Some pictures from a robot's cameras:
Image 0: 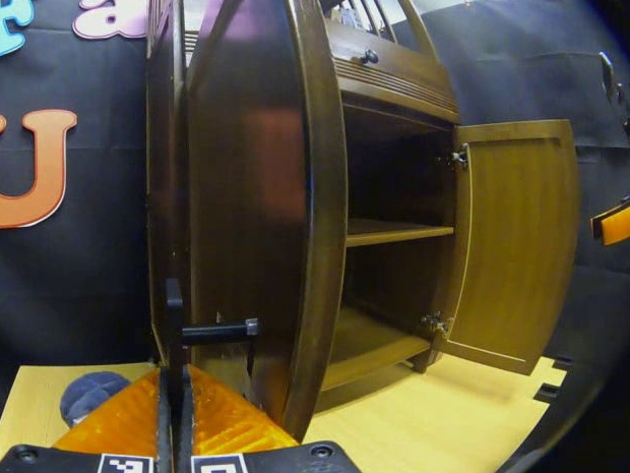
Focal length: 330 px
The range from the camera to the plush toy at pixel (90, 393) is 220 mm.
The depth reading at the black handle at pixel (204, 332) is 129 mm.
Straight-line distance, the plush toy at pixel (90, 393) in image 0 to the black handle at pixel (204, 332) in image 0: 215 mm.
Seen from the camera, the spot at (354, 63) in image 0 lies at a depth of 404 mm.
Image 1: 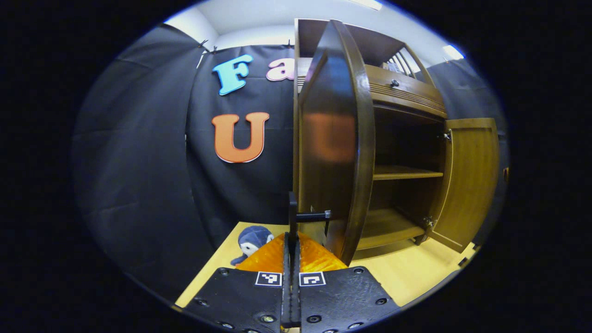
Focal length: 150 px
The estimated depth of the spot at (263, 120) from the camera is 700 mm.
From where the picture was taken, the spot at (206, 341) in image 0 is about 130 mm away.
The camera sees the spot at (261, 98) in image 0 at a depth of 148 mm.
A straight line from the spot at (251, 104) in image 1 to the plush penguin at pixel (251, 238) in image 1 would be 697 mm long.
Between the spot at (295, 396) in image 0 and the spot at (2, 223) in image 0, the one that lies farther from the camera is the spot at (2, 223) in image 0.
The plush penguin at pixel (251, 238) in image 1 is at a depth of 302 mm.
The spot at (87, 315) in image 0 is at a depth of 560 mm.
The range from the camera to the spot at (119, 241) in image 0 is 592 mm.
